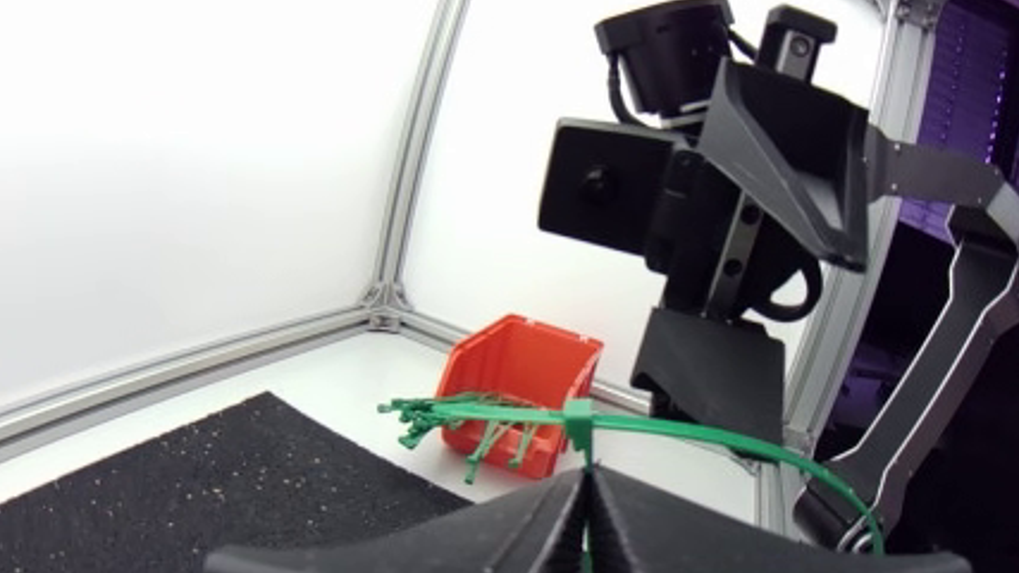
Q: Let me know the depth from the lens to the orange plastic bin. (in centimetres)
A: That's 74.7 centimetres.
